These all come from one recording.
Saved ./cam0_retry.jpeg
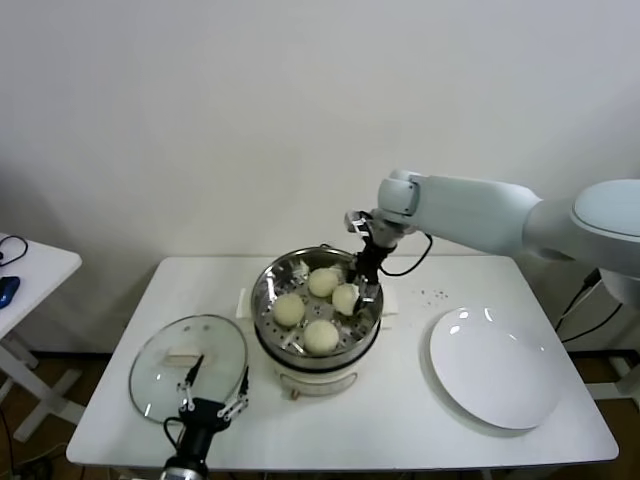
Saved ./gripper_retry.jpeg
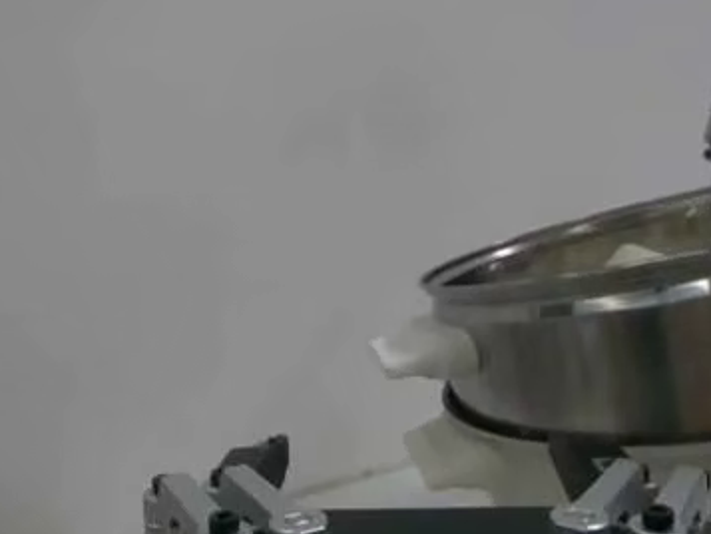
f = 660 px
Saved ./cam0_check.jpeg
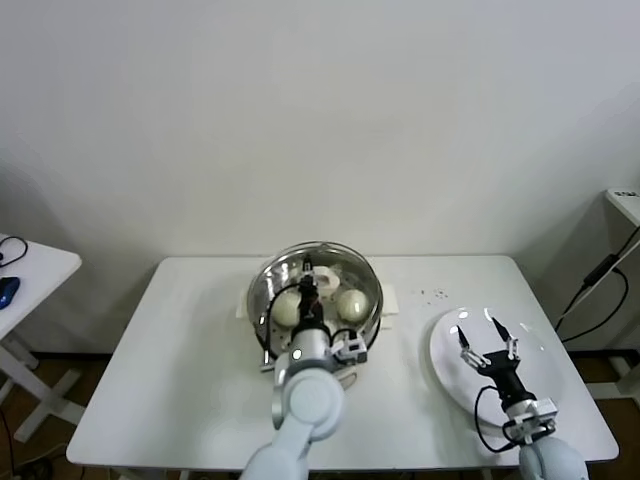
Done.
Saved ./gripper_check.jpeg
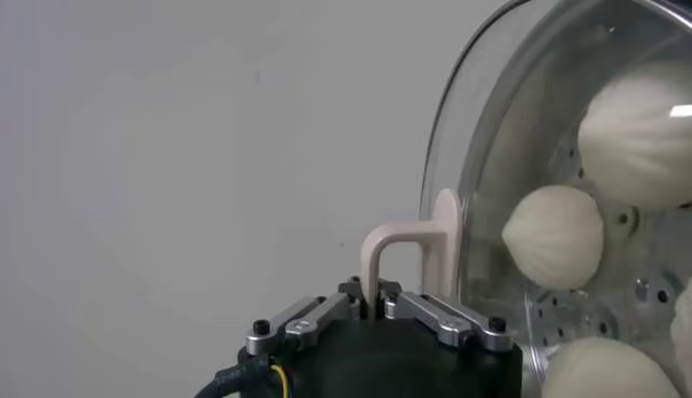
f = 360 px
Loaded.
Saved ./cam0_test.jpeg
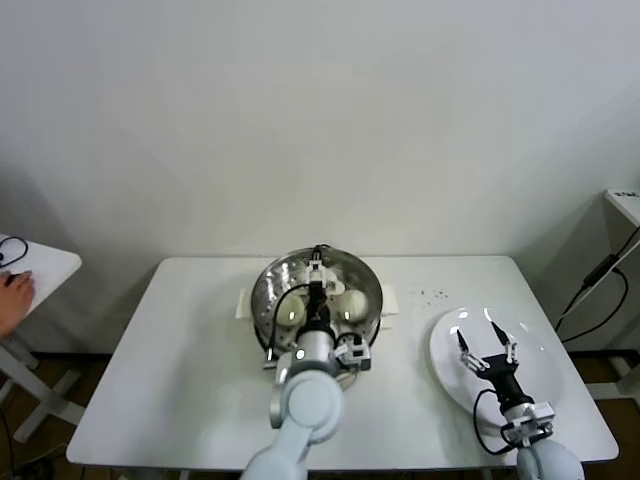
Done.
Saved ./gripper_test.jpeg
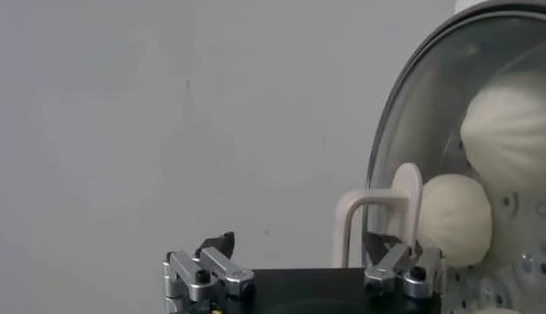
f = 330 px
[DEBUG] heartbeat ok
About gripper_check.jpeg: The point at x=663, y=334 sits 19.3 centimetres from the camera.
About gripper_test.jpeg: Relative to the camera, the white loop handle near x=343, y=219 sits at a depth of 22.1 centimetres.
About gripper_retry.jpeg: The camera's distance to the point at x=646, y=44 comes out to 67.5 centimetres.
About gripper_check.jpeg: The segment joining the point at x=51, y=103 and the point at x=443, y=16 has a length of 55.8 centimetres.
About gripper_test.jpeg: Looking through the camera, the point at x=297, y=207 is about 51.5 centimetres away.
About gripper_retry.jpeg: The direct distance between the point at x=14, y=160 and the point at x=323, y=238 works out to 29.9 centimetres.
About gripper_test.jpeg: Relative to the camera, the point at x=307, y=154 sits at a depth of 51.1 centimetres.
